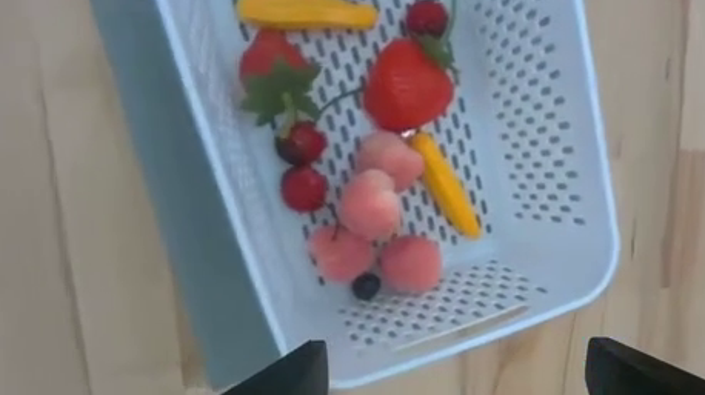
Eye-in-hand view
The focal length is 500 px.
The real-world width of the small red fruit located at (305, 183) is close to 0.022m.
To fit around the pink toy fruit located at (411, 263), the fingers should spread 0.031m.
Measured from the camera, the pink toy fruit located at (411, 263) is 0.251m away.
